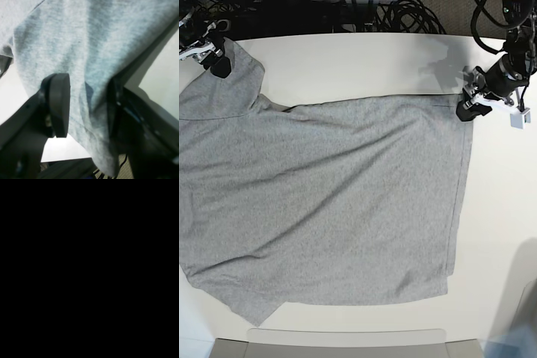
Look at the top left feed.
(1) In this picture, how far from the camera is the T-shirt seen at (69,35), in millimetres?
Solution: Close to 126 mm.
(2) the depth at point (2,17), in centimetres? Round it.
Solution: Roughly 20 cm from the viewpoint.
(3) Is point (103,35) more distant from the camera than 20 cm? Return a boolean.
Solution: False
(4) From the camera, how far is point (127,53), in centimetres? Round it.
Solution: The depth is 9 cm.
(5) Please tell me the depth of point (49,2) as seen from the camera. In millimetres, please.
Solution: The depth is 135 mm.
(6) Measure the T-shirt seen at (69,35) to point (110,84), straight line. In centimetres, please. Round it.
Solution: Looks like 6 cm.
